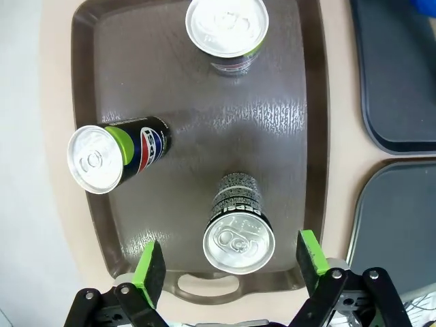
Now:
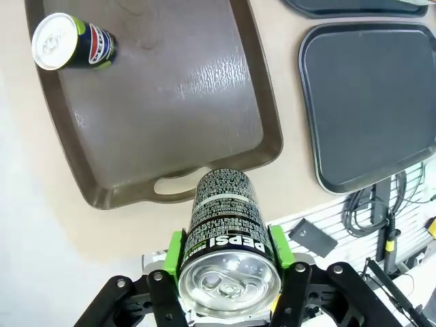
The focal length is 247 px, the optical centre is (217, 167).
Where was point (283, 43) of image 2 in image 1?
[350, 178]
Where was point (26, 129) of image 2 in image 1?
[57, 182]
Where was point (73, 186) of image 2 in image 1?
[97, 250]
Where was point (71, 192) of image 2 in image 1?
[94, 254]
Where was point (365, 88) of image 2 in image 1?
[412, 228]
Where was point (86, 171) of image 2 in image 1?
[113, 246]
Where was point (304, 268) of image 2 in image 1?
on the gripper
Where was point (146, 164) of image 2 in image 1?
[175, 259]
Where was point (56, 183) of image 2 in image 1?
[81, 241]
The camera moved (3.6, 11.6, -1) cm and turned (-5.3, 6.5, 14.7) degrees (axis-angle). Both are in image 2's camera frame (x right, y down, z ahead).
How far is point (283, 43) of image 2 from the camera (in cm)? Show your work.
Match in image 1: (350, 178)
Lens distortion: too large to triangulate
Depth by eye ≈ 29.5 cm
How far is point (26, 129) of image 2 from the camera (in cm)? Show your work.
Match in image 1: (57, 182)
Lens distortion: too large to triangulate
Depth by eye ≈ 29.5 cm
